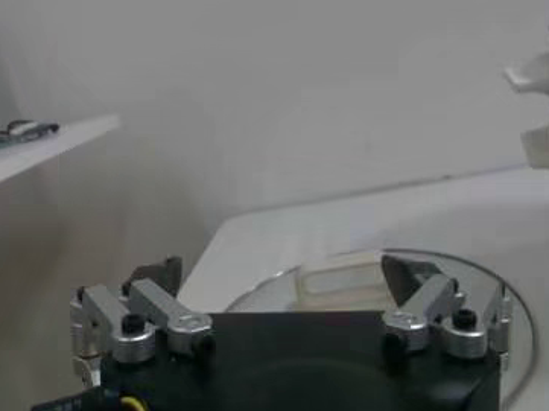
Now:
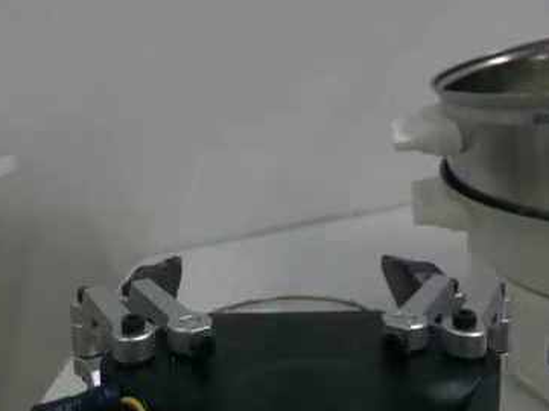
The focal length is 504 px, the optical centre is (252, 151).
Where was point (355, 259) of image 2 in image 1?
[450, 218]
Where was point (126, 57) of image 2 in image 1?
[221, 20]
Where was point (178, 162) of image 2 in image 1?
[269, 123]
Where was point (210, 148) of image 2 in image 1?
[301, 109]
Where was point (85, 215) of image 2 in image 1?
[179, 173]
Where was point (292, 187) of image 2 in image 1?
[382, 150]
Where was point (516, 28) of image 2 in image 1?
out of view
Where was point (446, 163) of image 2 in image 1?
out of view
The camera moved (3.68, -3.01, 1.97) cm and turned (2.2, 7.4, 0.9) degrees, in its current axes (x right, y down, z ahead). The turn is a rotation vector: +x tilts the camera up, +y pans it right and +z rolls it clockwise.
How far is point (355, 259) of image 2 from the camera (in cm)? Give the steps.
In image 1: (450, 218)
Lens distortion: small
With the camera's turn undone = (450, 218) rotated by (-2.2, -7.4, -0.9) degrees = (380, 232)
Parallax in y = 232 - 259 = -27 px
Pixels from centre = 232 - 151 = 81 px
Depth = (focal length * move down - pixels from centre * move ahead) / parallax = (504 * (-3.01) - 81 * 1.97) / (-27) = (-1517.04 - 159.57) / (-27) = -1676.61 / (-27) = 62.1 cm
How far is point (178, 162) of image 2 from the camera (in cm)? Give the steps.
In image 1: (269, 123)
Lens distortion: small
With the camera's turn undone = (269, 123) rotated by (-2.2, -7.4, -0.9) degrees = (203, 143)
Parallax in x = 203 - 178 = 25 px
Pixels from centre = 203 - 252 = -49 px
Depth = (focal length * move right - pixels from centre * move ahead) / parallax = (504 * 3.68 - (-49) * 1.97) / 25 = (1854.72 - (-96.53)) / 25 = 1951.25 / 25 = 78.0 cm
